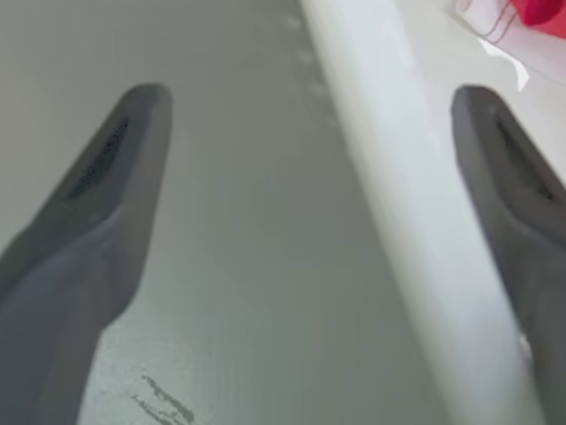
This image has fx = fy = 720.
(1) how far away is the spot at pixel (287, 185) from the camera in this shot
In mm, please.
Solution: ~228 millimetres
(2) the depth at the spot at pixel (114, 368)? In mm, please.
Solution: ~241 millimetres
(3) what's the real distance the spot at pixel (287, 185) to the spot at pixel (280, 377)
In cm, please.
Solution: ~6.9 centimetres
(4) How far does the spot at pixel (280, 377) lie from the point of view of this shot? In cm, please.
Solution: ~25.5 centimetres
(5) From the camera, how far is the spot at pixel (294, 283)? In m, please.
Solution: ~0.242 metres
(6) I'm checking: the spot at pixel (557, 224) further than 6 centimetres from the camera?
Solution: yep
